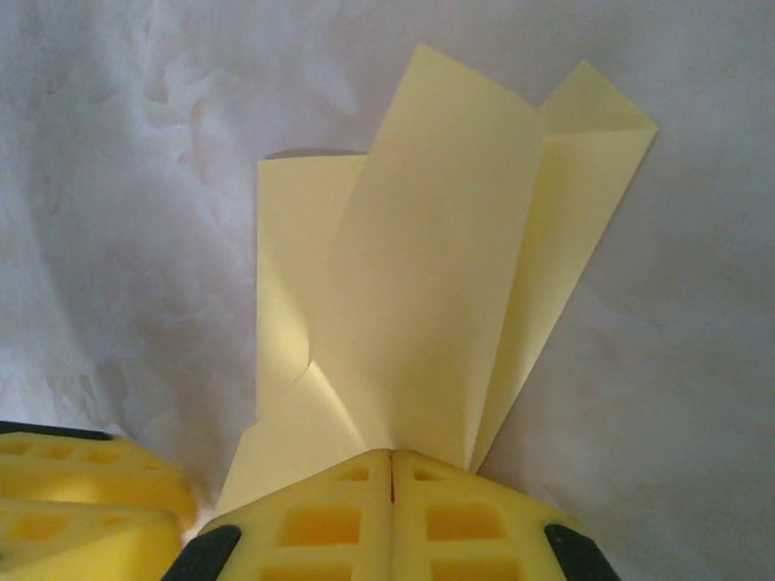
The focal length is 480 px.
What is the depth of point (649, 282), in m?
0.065
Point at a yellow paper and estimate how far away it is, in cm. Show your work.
Pixel: (426, 247)
Edge pixels: (384, 430), (466, 67)
Apparent size = √((466 − 384)² + (430 − 67)²) = 372 px
True size ≈ 6.7 cm
Distance = focal length × true size ÷ apparent size = 480 × 6.7 ÷ 372 = 8.6 cm
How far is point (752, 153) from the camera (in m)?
0.057
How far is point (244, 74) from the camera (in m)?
0.112
